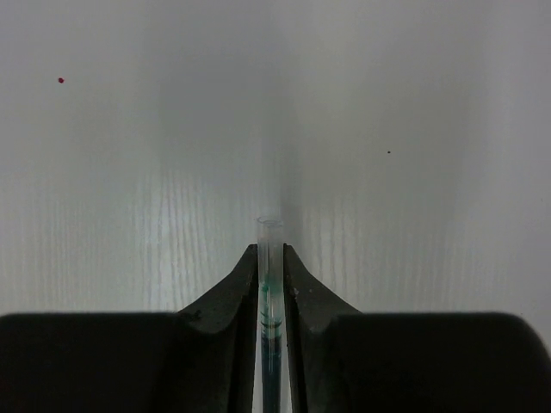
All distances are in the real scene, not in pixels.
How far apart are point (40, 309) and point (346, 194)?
0.562 feet

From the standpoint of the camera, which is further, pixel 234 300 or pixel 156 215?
pixel 156 215

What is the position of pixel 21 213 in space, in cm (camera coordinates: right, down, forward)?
(-13.0, 0.3, 17.2)

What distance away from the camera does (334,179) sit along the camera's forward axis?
170mm

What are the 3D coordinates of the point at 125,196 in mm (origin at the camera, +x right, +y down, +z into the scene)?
(-76, -5, 171)

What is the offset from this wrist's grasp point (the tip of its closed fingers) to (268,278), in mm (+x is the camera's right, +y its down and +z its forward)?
(-1, 15, 19)

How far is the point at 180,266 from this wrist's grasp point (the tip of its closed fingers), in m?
0.054

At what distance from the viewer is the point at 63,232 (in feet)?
0.565

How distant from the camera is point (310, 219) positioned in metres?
0.172

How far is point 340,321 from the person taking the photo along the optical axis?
3.8cm

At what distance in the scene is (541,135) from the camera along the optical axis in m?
0.168

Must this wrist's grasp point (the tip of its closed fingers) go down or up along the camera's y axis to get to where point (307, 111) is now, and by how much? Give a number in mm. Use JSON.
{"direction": "up", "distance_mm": 68}

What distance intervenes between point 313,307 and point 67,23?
0.180m

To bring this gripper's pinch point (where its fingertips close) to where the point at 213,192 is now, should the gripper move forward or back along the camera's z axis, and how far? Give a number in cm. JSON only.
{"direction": "forward", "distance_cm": 2.2}

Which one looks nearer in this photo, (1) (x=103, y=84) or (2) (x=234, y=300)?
(2) (x=234, y=300)

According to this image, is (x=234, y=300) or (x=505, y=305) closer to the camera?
(x=234, y=300)

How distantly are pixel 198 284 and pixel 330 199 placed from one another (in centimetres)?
8.1

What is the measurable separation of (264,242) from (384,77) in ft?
0.332

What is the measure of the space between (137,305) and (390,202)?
0.142 meters

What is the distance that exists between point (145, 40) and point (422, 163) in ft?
0.494

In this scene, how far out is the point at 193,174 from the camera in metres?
0.170

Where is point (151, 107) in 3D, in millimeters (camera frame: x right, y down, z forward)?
(-61, -50, 167)

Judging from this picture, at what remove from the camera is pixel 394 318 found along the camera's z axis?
3.4 cm

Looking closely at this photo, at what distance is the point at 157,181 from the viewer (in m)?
0.170

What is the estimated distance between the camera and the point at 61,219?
0.564 feet
